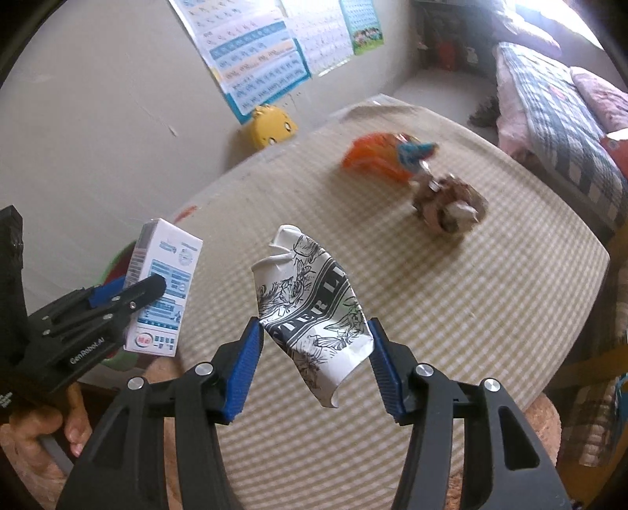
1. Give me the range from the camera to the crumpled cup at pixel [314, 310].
11.6 cm
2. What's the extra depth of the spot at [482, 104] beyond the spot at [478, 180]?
68.7 cm
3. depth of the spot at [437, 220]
20.5 cm
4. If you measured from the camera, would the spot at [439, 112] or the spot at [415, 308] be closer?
The spot at [415, 308]
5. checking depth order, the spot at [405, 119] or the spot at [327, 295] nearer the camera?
The spot at [327, 295]
